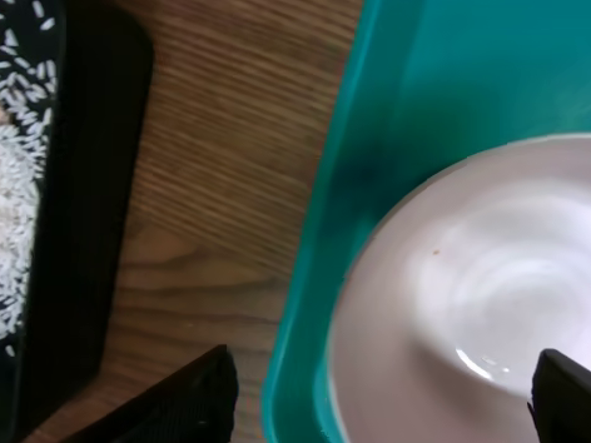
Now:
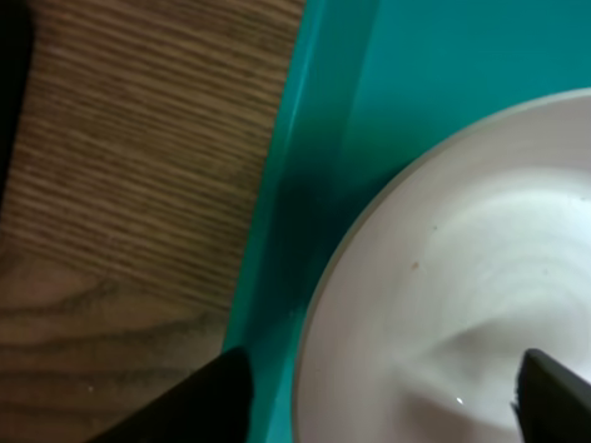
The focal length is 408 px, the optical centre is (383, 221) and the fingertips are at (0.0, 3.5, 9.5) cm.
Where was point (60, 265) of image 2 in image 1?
[170, 234]
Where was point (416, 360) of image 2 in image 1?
[428, 321]
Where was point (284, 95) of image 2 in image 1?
[338, 101]
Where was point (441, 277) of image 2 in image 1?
[457, 262]
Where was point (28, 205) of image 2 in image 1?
[149, 188]
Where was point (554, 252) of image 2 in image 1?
[554, 248]
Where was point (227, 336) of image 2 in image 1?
[288, 297]
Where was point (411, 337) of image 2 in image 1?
[427, 306]
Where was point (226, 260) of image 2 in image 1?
[289, 237]
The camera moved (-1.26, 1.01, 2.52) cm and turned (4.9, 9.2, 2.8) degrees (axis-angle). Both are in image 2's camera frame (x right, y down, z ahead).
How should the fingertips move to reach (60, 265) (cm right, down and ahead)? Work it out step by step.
Match in image 1: (170, 234)
Lens distortion: small
Corrected for the turn = (170, 234) rotated by (-4.9, -9.2, -2.8) degrees = (78, 286)
Shift in y = 286 - 265 = 21 px
Pixels from centre = 286 - 221 = 65 px
Depth = (focal length * move down - pixels from centre * move ahead) / shift = (408 * 1.01 - 65 * 2.52) / 21 = (412.08 - 163.8) / 21 = 248.28 / 21 = 11.8 cm
Right of the camera ~ -9.5 cm
Down from the camera ~ 1.3 cm
Offset = (right, down, depth) - fingertips = (-9.5, 1.3, 11.8) - (0.0, 3.5, 9.5) = (-9.5, -2.2, 2.3) cm
Between the fingers? no
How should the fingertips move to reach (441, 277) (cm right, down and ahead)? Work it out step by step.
Match in image 1: (457, 262)
Lens distortion: small
Corrected for the turn = (457, 262) rotated by (-4.9, -9.2, -2.8) degrees = (394, 295)
Shift in x = 394 - 441 = -47 px
Pixels from centre = 394 - 383 = 11 px
Depth = (focal length * move right - pixels from centre * move ahead) / shift = (408 * (-1.26) - 11 * 2.52) / (-47) = (-514.08 - 27.72) / (-47) = -541.8 / (-47) = 11.5 cm
Right of the camera = (x - centre x) * depth / focal length = (441 - 383) * 11.5 / 408 = 1.6 cm
Down from the camera = (y - centre y) * depth / focal length = (277 - 221) * 11.5 / 408 = 1.6 cm
Offset = (right, down, depth) - fingertips = (1.6, 1.6, 11.5) - (0.0, 3.5, 9.5) = (1.6, -1.9, 2.0) cm
Between the fingers? no
